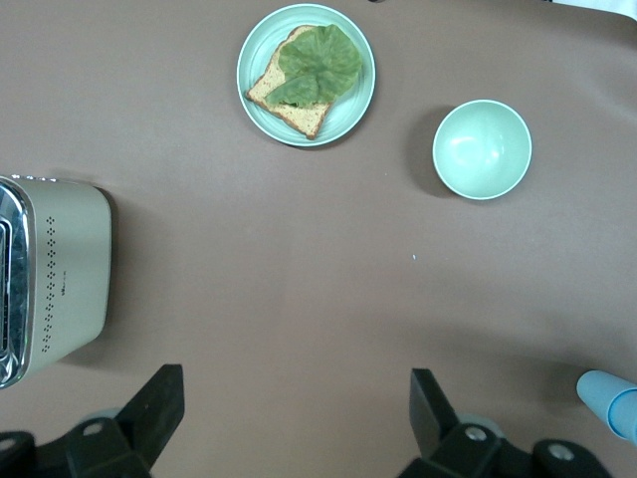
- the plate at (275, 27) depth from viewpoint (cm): 55.8
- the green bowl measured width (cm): 13.1
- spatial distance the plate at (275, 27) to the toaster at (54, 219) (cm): 39.6
